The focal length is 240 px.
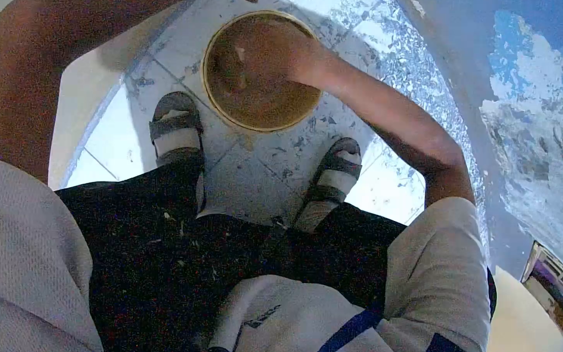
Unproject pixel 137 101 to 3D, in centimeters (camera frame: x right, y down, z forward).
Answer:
(-32.0, -16.3, 44.2)

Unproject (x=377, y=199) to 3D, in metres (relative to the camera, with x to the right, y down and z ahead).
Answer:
(0.288, 0.072, 0.673)

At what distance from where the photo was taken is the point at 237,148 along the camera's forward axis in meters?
0.531

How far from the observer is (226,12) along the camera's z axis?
1.334ft

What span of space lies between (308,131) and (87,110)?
550mm

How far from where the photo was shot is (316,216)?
20.97 inches

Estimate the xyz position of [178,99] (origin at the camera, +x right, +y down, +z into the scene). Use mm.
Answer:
(-218, -162, 453)

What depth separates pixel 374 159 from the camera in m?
0.610

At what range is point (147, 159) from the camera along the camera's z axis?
0.490 metres

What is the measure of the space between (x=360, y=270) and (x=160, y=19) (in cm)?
69.0

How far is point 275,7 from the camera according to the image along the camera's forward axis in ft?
1.386

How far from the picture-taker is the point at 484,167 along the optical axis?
2.324ft

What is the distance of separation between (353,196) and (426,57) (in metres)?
0.459

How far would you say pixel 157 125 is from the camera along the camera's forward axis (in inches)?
18.20

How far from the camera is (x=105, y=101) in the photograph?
426 mm
